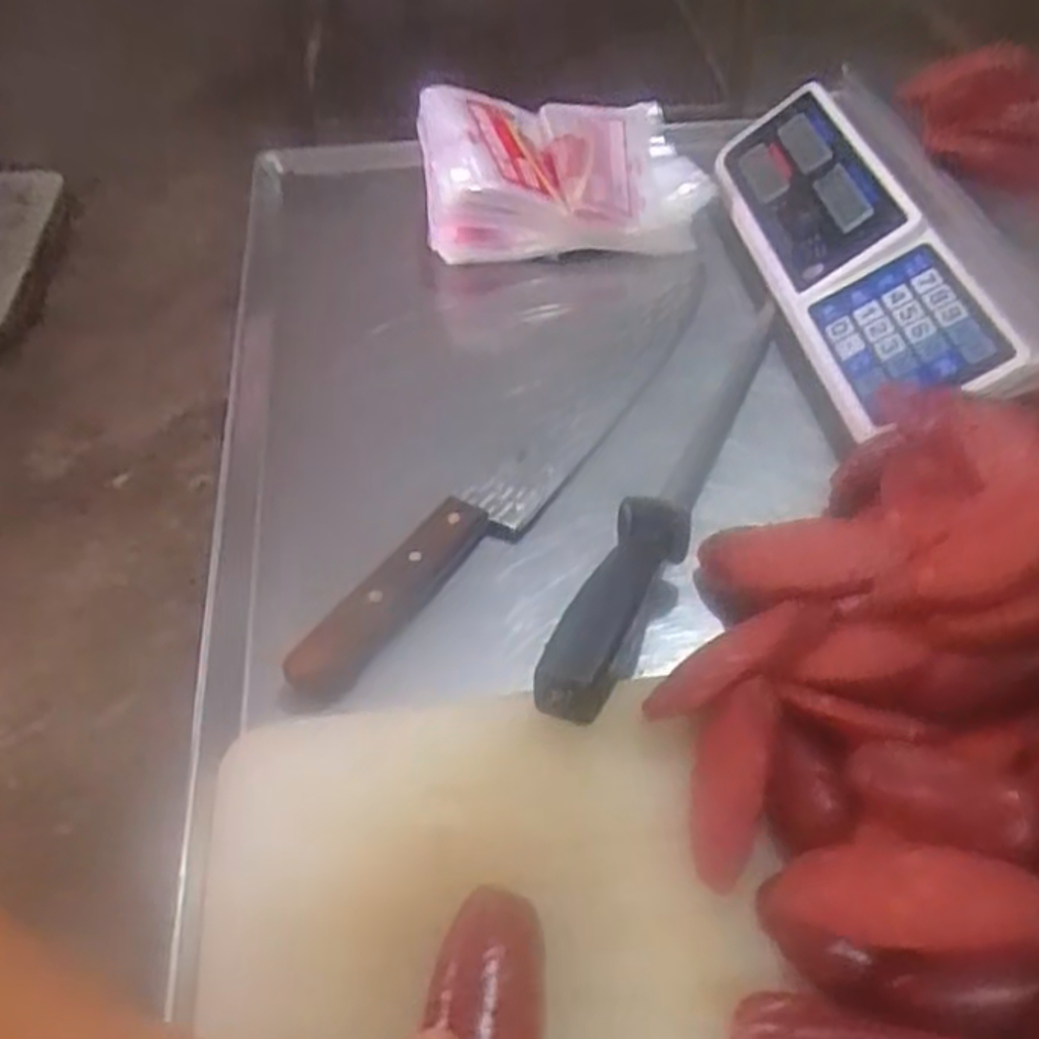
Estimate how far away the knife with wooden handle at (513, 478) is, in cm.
57.3
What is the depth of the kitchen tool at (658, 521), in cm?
52.9
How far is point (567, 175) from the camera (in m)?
0.717
